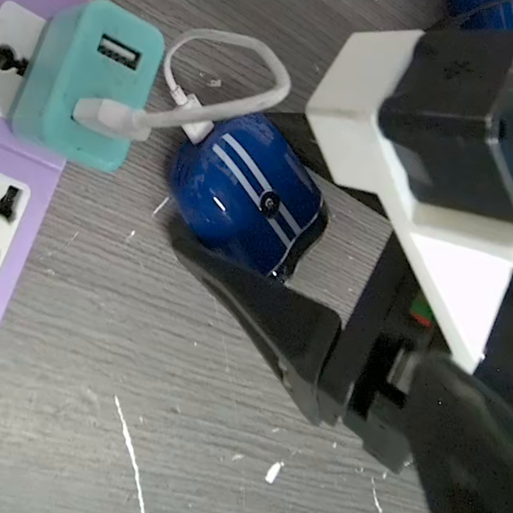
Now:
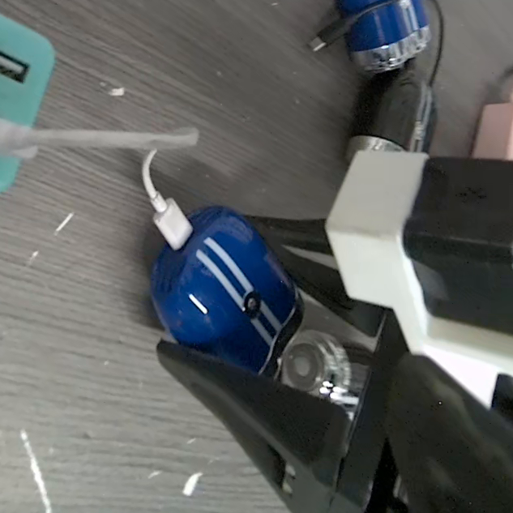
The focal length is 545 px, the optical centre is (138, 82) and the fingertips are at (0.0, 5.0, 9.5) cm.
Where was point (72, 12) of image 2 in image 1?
[175, 4]
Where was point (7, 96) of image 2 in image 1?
[122, 82]
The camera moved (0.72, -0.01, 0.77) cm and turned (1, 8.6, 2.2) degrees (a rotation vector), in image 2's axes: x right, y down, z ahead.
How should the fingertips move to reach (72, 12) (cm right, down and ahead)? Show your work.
In image 1: (175, 4)
Lens distortion: small
With the camera's turn undone = (175, 4) rotated by (-1, -8.6, -2.2) degrees = (90, 14)
Shift in x = 90 - 72 = 18 px
Pixels from centre = 90 - 138 = -48 px
Depth = (focal length * move right - pixels from centre * move ahead) / shift = (545 * 0.72 - (-48) * 0.77) / 18 = (392.4 - (-36.96)) / 18 = 429.36 / 18 = 23.9 cm
Right of the camera ≈ -2.9 cm
Down from the camera ≈ -2.9 cm
Offset = (right, down, depth) - fingertips = (-2.9, -2.9, 23.9) - (0.0, 5.0, 9.5) = (-2.9, -7.9, 14.4) cm
Between the fingers? no
